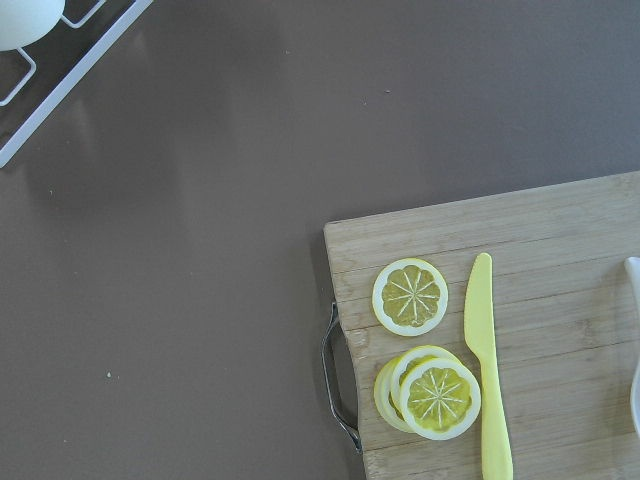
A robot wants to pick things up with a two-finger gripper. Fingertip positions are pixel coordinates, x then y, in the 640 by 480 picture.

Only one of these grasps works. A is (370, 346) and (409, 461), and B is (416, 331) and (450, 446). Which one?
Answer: B

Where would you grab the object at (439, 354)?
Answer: [[411, 333], [449, 447]]

